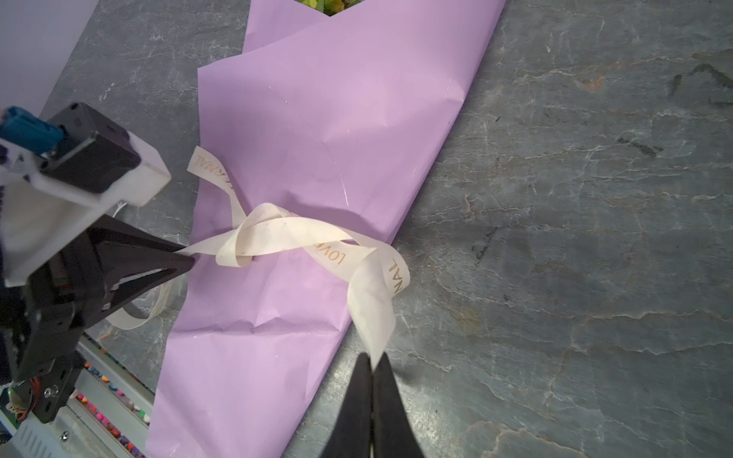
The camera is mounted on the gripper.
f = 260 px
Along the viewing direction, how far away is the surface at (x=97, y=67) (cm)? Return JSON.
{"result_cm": 43}
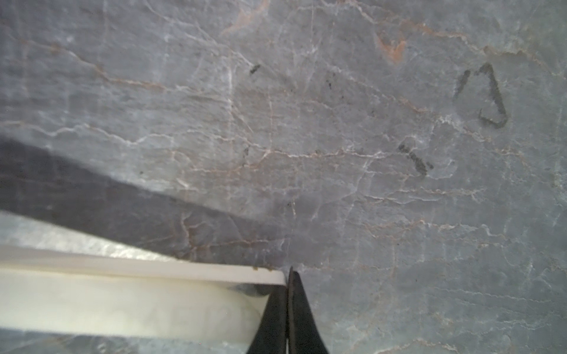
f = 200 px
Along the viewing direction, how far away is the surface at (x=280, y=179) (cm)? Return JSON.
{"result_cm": 10}
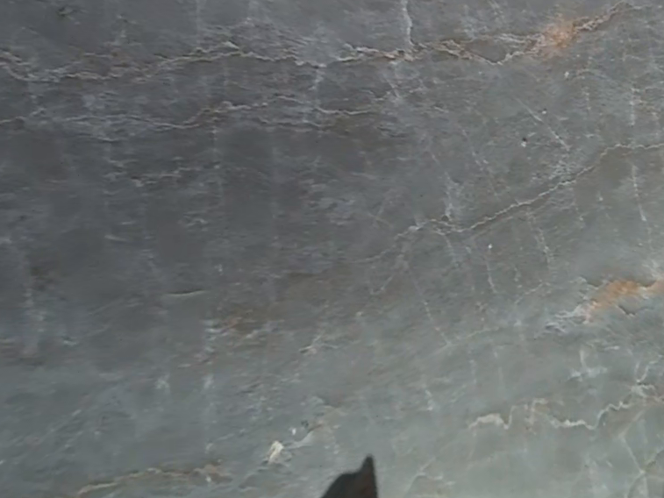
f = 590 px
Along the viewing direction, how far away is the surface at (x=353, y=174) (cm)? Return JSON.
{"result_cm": 21}
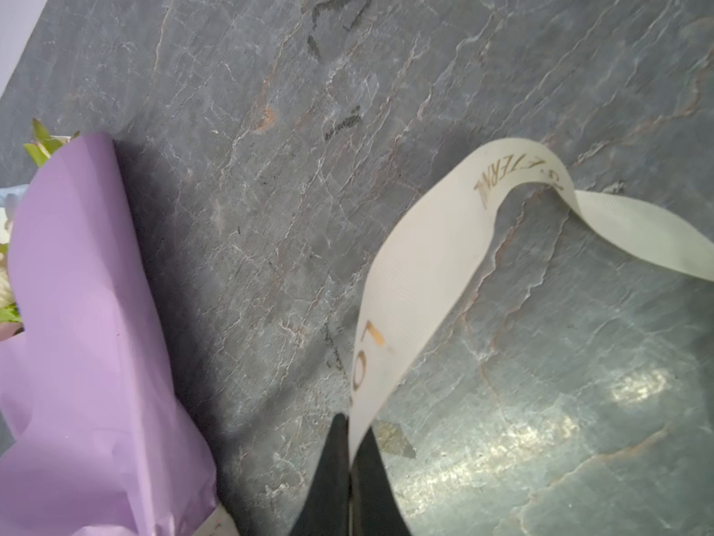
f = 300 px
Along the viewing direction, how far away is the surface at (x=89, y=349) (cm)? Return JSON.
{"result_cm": 20}
